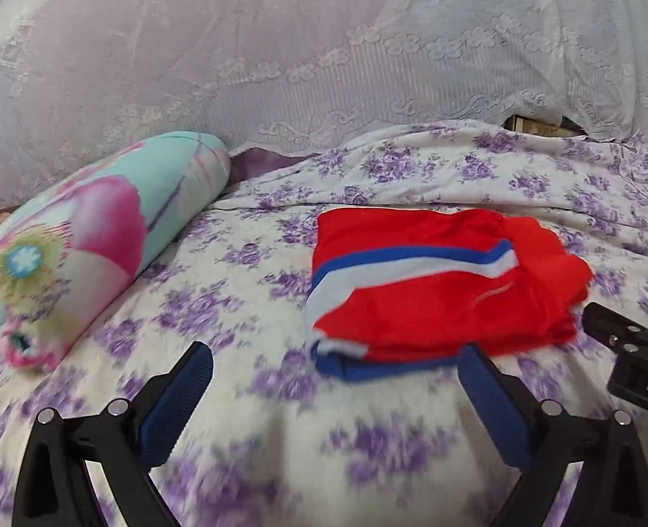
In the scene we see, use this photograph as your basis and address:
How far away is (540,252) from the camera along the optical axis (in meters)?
0.20

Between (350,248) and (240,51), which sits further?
(240,51)

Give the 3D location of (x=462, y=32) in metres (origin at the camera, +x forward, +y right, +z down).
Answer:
(0.304, 0.201, -0.343)

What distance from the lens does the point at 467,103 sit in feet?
1.19

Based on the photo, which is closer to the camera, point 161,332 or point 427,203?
point 161,332

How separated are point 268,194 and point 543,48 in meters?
0.51

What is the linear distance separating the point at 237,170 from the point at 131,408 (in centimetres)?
50.5

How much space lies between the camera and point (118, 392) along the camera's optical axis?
0.528ft

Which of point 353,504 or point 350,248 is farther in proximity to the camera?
point 350,248

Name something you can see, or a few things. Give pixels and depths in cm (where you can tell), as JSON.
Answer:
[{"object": "white lace curtain", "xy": [288, 42]}, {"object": "bedsheet", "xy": [259, 429], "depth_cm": 14.6}, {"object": "pants", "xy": [438, 284], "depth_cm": 20.5}, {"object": "rolled flowery blanket", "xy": [90, 250], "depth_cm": 20.4}]

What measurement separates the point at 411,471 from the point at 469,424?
1.71 inches

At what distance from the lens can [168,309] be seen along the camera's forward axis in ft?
0.79

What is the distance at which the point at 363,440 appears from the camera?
13.8cm

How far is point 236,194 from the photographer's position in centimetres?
46.3

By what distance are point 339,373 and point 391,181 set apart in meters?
0.26

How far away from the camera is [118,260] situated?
23.6cm

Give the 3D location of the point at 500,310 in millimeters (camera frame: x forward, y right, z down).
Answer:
(182, 124, 34)

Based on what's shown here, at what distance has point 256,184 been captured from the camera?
46.7 centimetres
